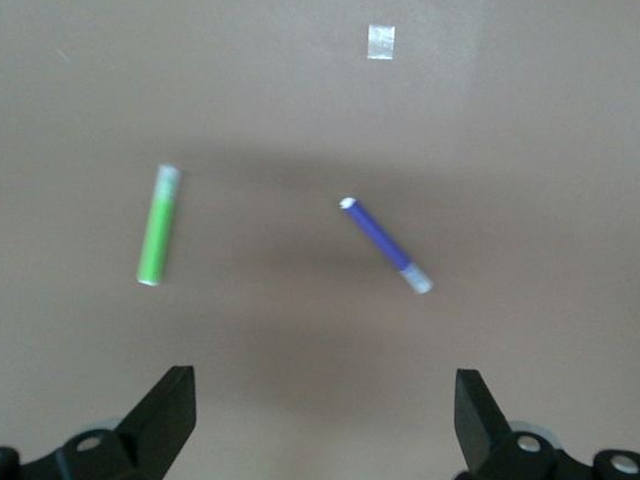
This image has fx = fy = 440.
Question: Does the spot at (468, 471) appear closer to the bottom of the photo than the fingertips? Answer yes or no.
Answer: Yes.

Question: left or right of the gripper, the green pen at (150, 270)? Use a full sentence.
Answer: To line up with the green pen, the gripper must shift left.

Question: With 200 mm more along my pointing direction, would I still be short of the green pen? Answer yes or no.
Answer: yes

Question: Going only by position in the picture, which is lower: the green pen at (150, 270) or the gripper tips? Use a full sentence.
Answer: The gripper tips are lower in the picture.

